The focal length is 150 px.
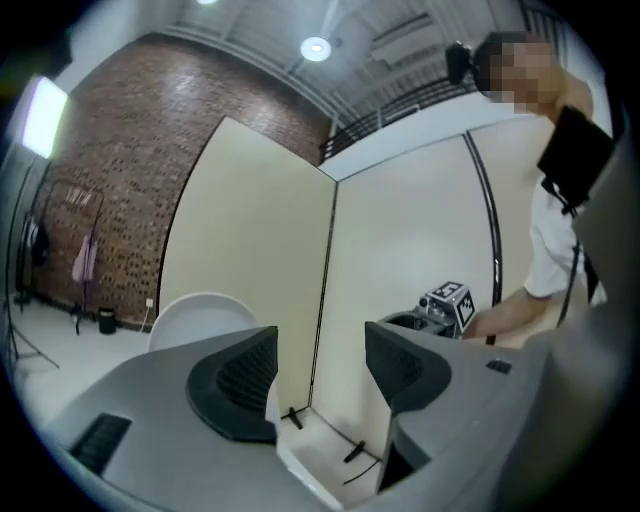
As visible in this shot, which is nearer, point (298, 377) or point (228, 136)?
point (228, 136)

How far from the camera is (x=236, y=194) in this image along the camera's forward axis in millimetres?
616

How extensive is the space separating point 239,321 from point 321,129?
4.076 m

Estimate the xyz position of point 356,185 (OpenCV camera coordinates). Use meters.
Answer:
(0.226, -0.445, 0.929)

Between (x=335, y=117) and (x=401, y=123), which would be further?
(x=335, y=117)

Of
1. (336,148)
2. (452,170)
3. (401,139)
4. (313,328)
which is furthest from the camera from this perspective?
(336,148)

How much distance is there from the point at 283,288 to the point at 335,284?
12.52 inches

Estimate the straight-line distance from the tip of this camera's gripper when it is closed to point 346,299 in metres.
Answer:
0.760

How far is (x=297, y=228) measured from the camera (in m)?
0.843

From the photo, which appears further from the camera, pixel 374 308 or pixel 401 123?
pixel 401 123

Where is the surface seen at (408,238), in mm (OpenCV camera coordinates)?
(394, -65, 629)

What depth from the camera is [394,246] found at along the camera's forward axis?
67.7 centimetres

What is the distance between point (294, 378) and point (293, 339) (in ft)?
0.955

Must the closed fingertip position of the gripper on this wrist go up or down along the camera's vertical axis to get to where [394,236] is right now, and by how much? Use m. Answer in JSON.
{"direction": "up", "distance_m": 0.132}

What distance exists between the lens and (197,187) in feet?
1.636

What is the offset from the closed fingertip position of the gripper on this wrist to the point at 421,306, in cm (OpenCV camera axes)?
(18.3, 5.0, 13.9)

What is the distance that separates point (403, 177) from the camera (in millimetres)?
687

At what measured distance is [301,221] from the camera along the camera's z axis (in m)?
0.860

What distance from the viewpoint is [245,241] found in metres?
0.649

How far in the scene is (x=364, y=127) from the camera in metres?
2.123

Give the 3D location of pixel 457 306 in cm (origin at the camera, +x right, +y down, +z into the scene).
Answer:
(21.9, 8.7, 18.6)

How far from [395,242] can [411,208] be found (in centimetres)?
18.1

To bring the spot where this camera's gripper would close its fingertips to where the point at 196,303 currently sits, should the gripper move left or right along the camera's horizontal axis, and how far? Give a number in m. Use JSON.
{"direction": "left", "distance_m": 0.324}

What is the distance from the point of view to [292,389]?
2.500ft

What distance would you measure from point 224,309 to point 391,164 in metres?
1.027

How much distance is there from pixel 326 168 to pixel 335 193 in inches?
63.10

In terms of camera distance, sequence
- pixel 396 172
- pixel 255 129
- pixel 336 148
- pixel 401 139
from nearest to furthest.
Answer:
pixel 396 172
pixel 401 139
pixel 255 129
pixel 336 148
